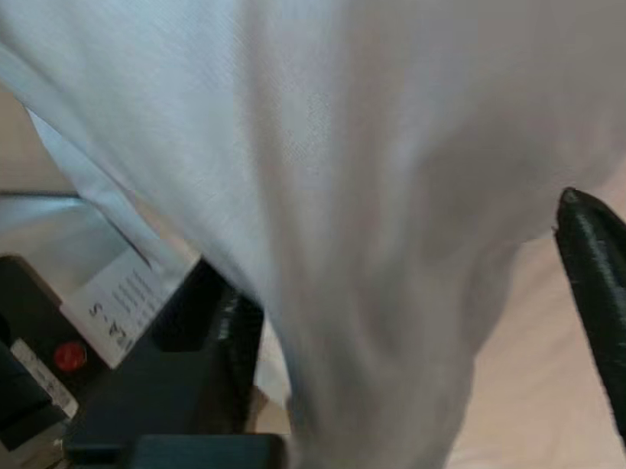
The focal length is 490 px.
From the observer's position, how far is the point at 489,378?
0.225m

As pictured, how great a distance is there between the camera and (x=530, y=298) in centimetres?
22.3

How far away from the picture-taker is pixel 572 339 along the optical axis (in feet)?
0.725

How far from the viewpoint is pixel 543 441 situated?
0.222 meters

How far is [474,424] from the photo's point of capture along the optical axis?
0.748 feet
